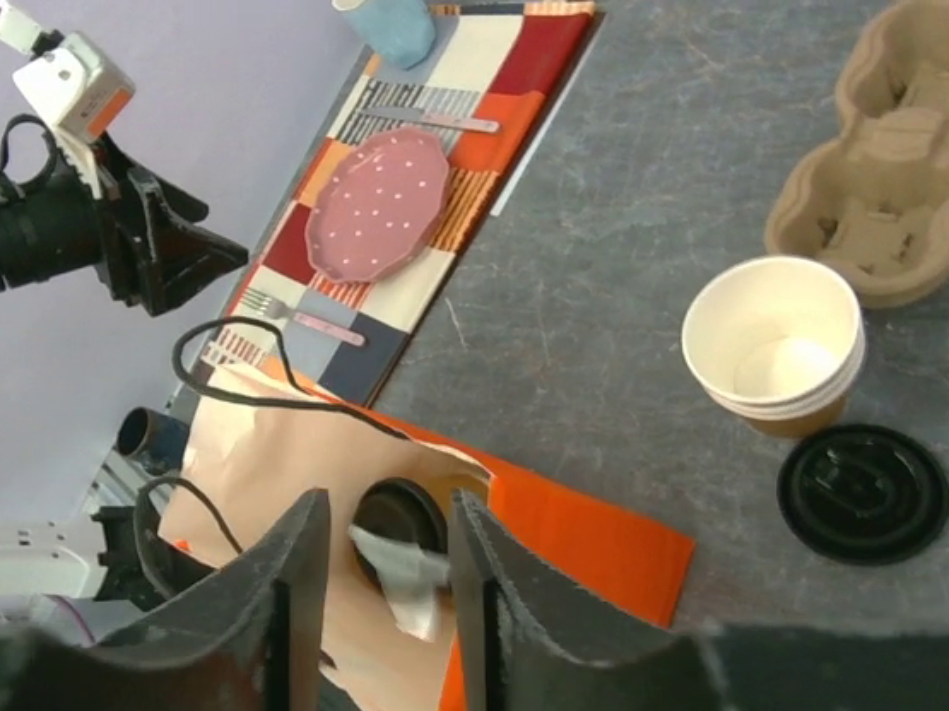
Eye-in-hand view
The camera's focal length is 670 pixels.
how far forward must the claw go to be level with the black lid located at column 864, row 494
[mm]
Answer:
139 millimeters
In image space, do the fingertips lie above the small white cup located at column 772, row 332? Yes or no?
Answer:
No
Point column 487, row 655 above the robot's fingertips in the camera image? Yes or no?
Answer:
No
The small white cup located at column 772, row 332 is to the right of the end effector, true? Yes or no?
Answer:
Yes
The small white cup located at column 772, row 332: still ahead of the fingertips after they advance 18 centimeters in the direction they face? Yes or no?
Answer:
Yes
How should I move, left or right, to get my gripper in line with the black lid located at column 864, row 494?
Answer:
Right
